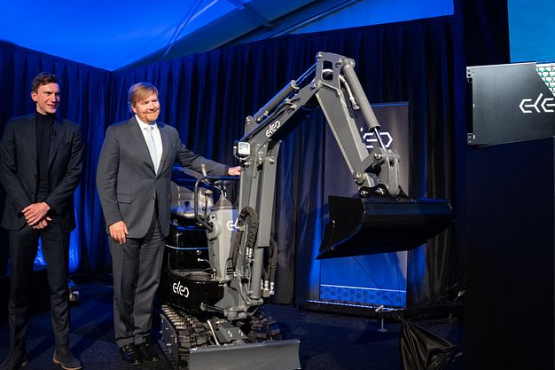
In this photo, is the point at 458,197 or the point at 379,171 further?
the point at 458,197

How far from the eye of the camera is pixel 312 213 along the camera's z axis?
195 inches

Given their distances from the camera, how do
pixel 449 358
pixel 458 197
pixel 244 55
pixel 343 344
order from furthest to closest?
pixel 244 55, pixel 458 197, pixel 343 344, pixel 449 358

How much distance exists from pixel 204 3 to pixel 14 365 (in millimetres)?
3967

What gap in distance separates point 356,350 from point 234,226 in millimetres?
1311

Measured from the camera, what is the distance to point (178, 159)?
11.5 ft

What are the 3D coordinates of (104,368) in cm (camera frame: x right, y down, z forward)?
(-113, 119, 294)

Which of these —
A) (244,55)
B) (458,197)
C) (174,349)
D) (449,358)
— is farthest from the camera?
(244,55)

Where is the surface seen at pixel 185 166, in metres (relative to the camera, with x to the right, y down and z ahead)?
(-0.72, -0.15, 3.52)

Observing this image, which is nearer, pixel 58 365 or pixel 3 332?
pixel 58 365

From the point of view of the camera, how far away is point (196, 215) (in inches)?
123

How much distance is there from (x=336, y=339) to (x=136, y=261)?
171 centimetres

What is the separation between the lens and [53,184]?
295 centimetres

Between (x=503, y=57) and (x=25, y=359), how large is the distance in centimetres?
430

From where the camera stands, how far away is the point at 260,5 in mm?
5385

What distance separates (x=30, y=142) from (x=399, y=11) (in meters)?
4.21

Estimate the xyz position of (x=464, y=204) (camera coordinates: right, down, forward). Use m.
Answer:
(1.72, 0.18, 4.22)

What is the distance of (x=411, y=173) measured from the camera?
461 cm

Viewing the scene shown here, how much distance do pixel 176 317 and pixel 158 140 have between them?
1252 mm

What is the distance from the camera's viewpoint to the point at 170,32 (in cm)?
561

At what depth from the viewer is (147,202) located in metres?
3.07

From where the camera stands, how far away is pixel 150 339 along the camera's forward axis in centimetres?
345

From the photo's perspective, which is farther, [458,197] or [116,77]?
[116,77]
